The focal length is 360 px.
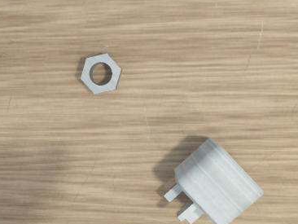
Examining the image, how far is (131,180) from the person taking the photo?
0.884ft

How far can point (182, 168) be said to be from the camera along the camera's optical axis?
0.24 meters

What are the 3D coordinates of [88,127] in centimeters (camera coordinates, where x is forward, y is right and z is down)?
(26.7, -4.6, 1.2)

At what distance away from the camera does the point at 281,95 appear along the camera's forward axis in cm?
26.5

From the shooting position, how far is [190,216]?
257mm

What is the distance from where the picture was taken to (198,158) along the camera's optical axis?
0.23m

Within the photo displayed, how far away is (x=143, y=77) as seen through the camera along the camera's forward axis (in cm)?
26.5

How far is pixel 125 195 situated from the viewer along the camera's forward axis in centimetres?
27.0

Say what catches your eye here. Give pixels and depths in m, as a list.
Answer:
- plug [212,185]: 0.226 m
- nut [90,68]: 0.251 m

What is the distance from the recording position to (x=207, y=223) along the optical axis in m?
0.27
